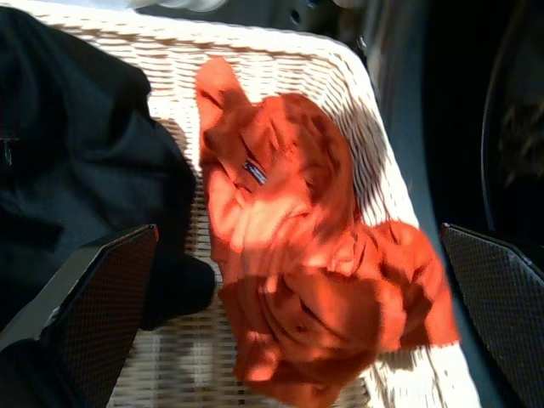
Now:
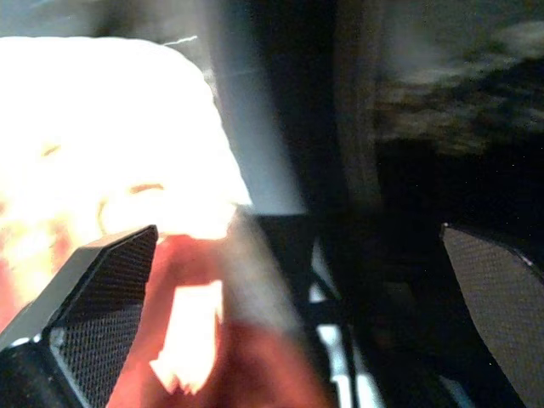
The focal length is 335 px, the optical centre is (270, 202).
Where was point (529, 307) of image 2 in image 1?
on the gripper
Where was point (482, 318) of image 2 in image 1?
on the gripper
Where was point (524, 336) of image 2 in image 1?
on the gripper
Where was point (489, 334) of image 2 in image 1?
on the gripper
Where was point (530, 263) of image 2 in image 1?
on the gripper
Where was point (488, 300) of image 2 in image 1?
on the gripper
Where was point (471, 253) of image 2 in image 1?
on the gripper
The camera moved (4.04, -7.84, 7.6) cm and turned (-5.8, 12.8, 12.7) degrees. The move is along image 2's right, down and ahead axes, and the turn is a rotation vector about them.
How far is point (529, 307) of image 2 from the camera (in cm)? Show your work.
Same point in image 1: it moves with the camera, so can't triangulate
Depth by eye ~ 7.2 cm
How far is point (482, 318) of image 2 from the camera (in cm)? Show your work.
Same point in image 1: it moves with the camera, so can't triangulate
Depth by eye ~ 8.7 cm
